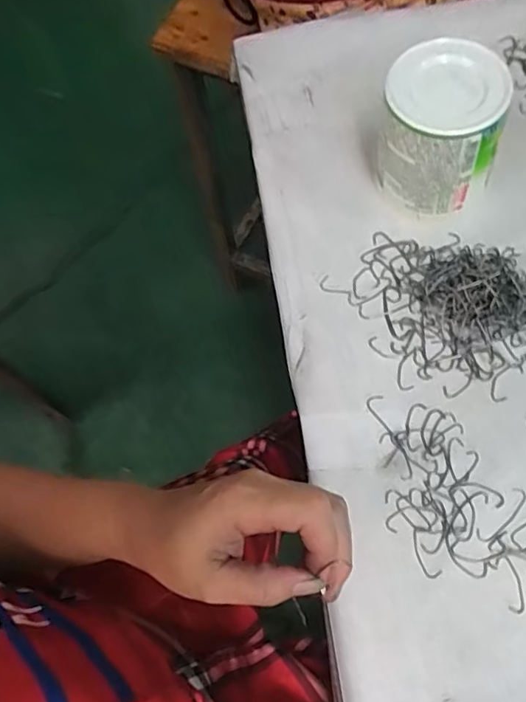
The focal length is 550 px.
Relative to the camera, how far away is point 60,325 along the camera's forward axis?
1.500 metres

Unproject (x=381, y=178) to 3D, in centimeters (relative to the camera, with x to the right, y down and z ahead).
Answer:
(10.4, -14.2, 50.7)

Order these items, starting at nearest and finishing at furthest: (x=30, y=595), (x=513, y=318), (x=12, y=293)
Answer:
1. (x=30, y=595)
2. (x=513, y=318)
3. (x=12, y=293)

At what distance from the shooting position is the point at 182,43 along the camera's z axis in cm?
88.9

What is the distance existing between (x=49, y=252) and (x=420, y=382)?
1.285 m

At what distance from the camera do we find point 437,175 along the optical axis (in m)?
0.454

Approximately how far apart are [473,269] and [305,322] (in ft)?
0.455

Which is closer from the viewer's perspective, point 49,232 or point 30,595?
point 30,595

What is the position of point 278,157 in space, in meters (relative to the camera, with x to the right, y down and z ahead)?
(0.018, -0.168, 0.554)

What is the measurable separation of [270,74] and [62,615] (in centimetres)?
51.7

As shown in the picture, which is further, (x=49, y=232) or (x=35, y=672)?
(x=49, y=232)

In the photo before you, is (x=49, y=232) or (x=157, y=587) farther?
(x=49, y=232)

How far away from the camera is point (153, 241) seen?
1.547 metres

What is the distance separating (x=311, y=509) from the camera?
250 mm

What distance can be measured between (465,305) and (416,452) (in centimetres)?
12.5

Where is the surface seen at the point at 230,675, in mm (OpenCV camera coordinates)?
(-27, 257, 403)

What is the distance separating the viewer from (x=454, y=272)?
0.444m

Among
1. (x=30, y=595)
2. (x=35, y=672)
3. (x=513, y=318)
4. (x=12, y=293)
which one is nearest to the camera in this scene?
(x=35, y=672)

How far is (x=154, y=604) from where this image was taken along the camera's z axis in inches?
17.46

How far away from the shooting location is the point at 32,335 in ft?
4.861

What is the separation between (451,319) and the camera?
17.42 inches

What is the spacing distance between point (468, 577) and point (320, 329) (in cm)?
22.5

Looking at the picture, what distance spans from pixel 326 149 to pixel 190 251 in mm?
1031
